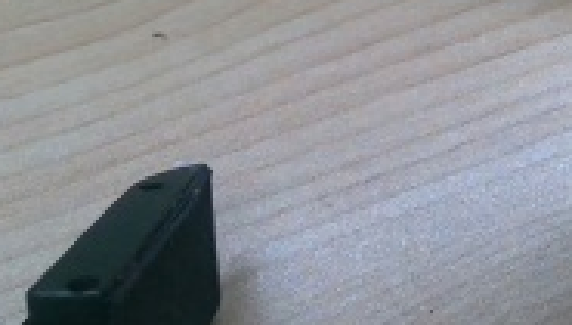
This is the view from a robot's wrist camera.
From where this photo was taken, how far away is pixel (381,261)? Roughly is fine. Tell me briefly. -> 4 in, roughly.
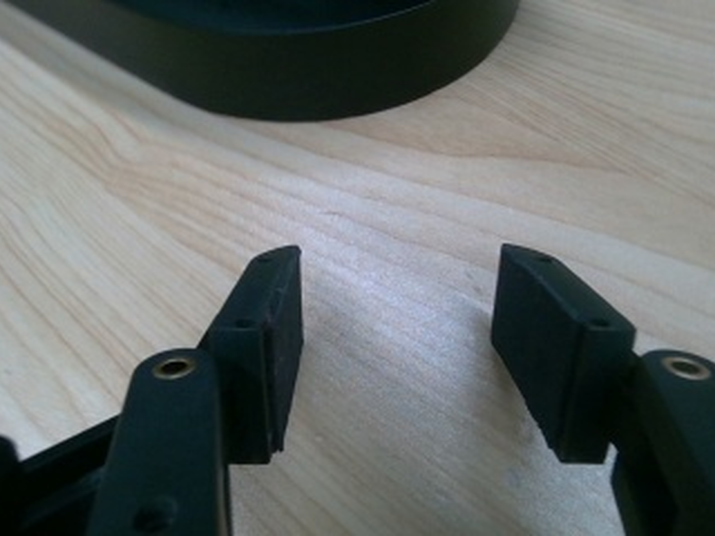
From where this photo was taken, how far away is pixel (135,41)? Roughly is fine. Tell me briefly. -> 5 in, roughly.
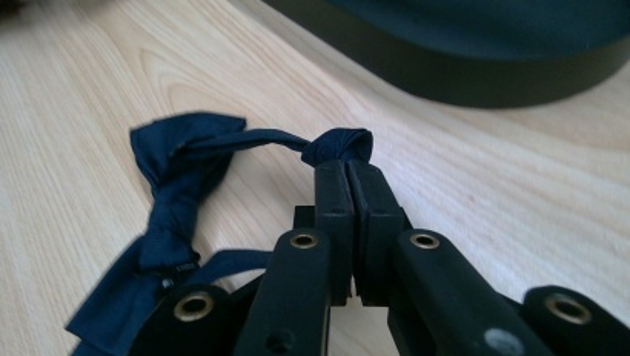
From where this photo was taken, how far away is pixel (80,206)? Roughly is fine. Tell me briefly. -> 6 in, roughly.
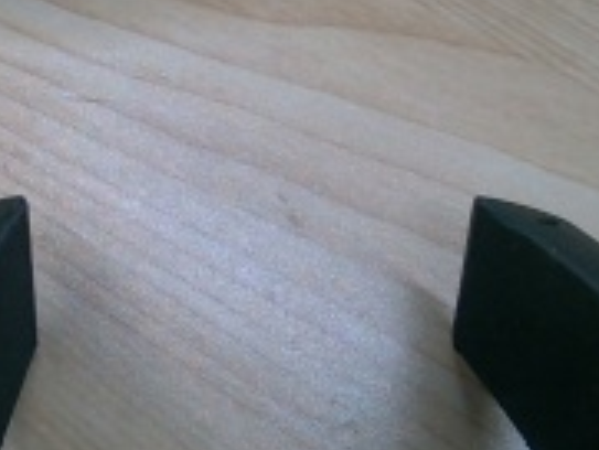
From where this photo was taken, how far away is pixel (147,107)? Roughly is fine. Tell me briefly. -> 5 in, roughly.
